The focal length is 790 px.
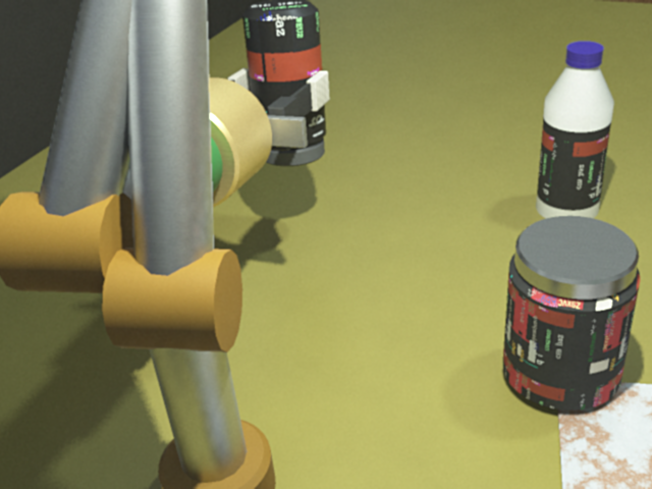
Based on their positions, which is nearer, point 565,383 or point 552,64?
point 565,383

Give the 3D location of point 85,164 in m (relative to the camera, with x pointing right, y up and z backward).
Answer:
(-0.122, 0.040, -0.399)

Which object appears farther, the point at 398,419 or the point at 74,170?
the point at 398,419

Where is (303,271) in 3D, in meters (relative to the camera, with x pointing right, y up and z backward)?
(-0.021, -0.024, -0.705)

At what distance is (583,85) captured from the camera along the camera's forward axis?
666mm

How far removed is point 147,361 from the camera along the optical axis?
623 millimetres

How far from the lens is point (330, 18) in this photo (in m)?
1.257

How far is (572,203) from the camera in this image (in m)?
0.720

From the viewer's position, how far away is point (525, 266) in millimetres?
500

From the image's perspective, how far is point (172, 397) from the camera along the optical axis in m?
0.439

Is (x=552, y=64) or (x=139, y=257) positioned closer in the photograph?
(x=139, y=257)

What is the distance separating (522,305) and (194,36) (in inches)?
10.62

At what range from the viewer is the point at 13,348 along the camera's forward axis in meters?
0.648

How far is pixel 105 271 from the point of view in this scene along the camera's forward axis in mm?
403

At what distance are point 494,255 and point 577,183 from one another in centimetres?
9.9

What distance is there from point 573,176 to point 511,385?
235 millimetres

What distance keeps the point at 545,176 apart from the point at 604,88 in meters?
0.095
